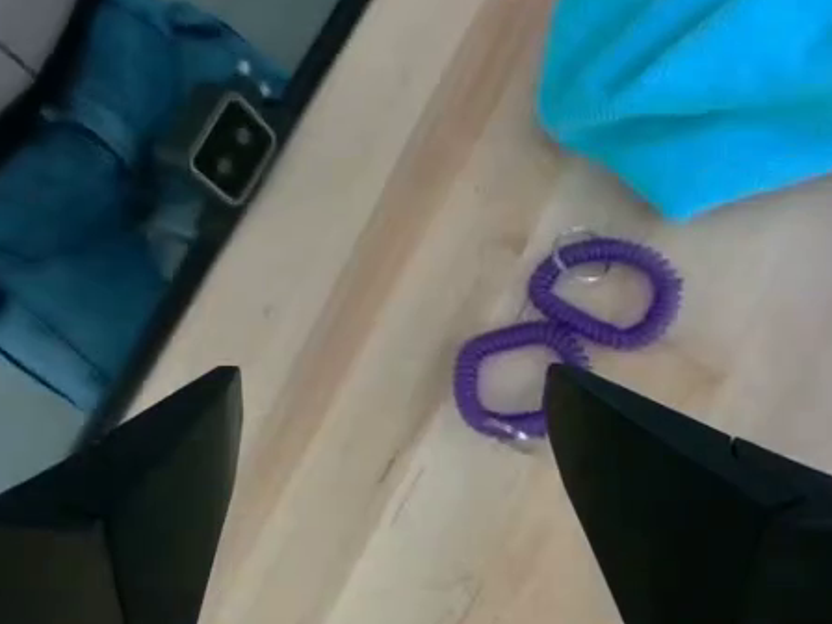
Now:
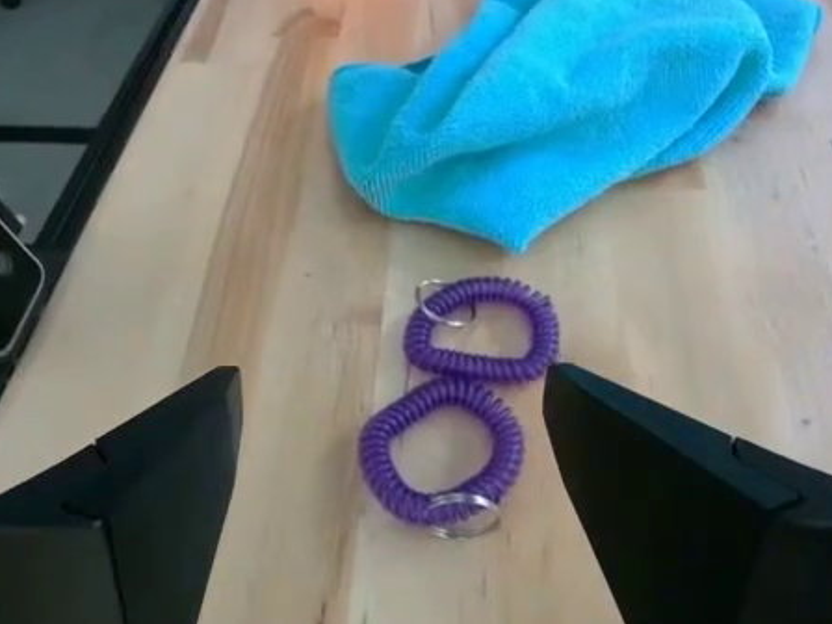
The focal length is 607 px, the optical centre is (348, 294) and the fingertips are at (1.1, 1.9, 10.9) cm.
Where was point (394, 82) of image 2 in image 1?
out of view
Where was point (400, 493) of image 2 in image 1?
[471, 402]
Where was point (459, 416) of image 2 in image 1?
[551, 357]
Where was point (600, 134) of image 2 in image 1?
out of view
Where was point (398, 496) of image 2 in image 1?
[469, 404]
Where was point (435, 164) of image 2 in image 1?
[614, 121]
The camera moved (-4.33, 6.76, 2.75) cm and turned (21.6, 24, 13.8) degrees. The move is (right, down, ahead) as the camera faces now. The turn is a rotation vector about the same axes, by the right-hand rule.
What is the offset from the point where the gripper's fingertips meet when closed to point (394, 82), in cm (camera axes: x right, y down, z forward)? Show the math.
Match in image 1: out of view, so can't triangulate
Depth by eye ≈ 27.2 cm
Right of the camera = (x - centre x) × depth / focal length = (394 - 348) × 27.2 / 607 = 2.1 cm
Down from the camera = (y - centre y) × depth / focal length = (82 - 294) × 27.2 / 607 = -9.5 cm
From the fingertips = (right, down, depth) - fingertips = (2.1, -9.5, 27.2) - (1.1, 1.9, 10.9) = (1.0, -11.4, 16.3) cm
Between the fingers? no
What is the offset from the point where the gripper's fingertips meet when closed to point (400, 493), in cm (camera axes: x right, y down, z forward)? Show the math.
Match in image 1: (471, 402)
Lens distortion: small
With the camera's turn undone = (471, 402) rotated by (-21.6, -24, -13.8) degrees = (268, 662)
Parallax in y = 662 - 493 = 169 px
Pixels from centre = 662 - 294 = 368 px
Depth = (focal length × move down - pixels from centre × move ahead) / parallax = (607 × 6.76 - 368 × 2.75) / 169 = (4103.32 - 1012) / 169 = 3091.32 / 169 = 18.3 cm
Right of the camera = (x - centre x) × depth / focal length = (400 - 348) × 18.3 / 607 = 1.6 cm
Down from the camera = (y - centre y) × depth / focal length = (493 - 294) × 18.3 / 607 = 6.0 cm
From the fingertips = (right, down, depth) - fingertips = (1.6, 6.0, 18.3) - (1.1, 1.9, 10.9) = (0.5, 4.1, 7.4) cm
Between the fingers? no
